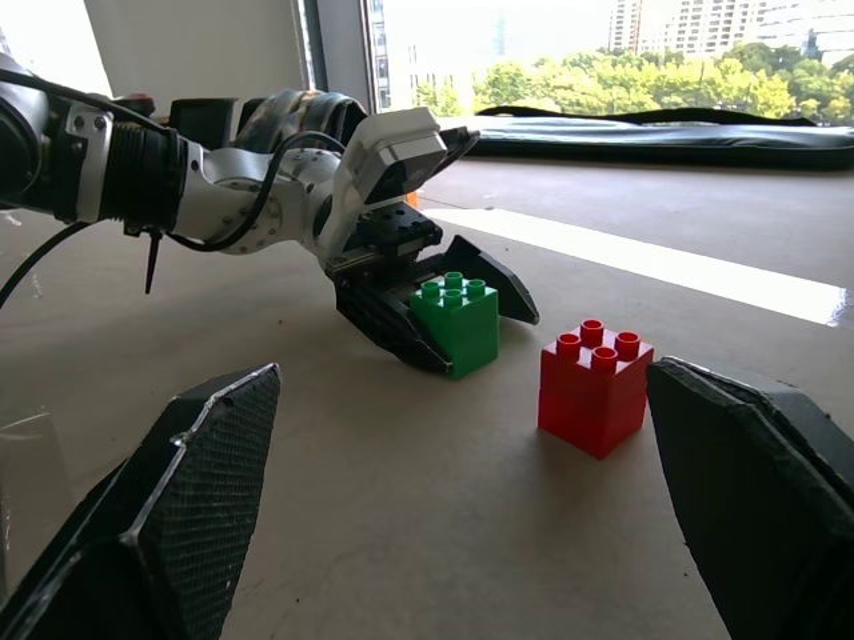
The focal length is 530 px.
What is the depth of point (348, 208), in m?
0.28
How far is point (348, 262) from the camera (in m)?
0.29
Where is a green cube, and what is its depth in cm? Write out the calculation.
Pixel: (458, 307)
Endpoints: (432, 336), (497, 299)
Size in the image = sqrt((497 - 432)**2 + (336 - 299)**2) = 75 px
Actual size ~ 3.6 cm
Depth = focal length * actual size / size in the image = 530 * 3.6 / 75 = 25.4 cm
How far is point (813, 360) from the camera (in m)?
0.25
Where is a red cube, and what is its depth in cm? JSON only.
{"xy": [594, 366], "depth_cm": 18.1}
